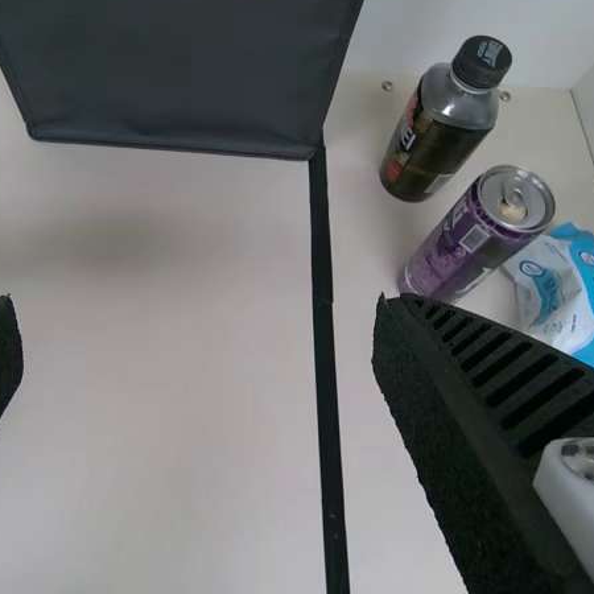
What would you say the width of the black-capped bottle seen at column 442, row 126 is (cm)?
7.2 centimetres
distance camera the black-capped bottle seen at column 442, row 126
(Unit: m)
0.430 metres
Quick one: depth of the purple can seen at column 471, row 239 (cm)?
37.1 centimetres
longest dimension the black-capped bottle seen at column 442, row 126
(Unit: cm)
16.7 centimetres
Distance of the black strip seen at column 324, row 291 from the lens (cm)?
48.1 centimetres
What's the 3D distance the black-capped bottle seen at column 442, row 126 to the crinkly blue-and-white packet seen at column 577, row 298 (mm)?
178 millimetres
